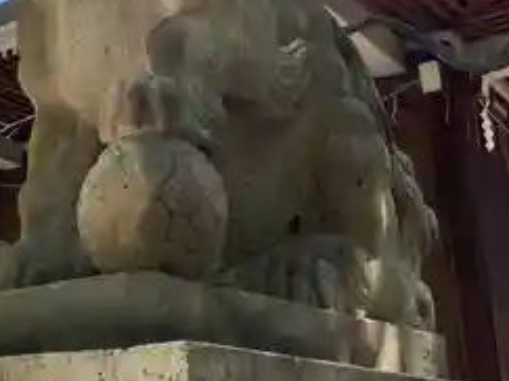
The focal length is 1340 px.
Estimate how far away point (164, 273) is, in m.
1.621
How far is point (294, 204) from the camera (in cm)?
194.2
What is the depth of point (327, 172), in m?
1.960
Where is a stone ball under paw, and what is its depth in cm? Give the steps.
Pixel: (153, 208)
Opposite edges: (82, 187), (225, 229)
Apparent span = sqrt((225 - 82)**2 + (229 - 187)**2) = 149 px
Actual span ~ 18.3 cm
Depth = focal length * actual span / apparent span = 1340 * 18.3 / 149 = 164.6 cm
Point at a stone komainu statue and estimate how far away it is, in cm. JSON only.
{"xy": [189, 21], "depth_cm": 188.3}
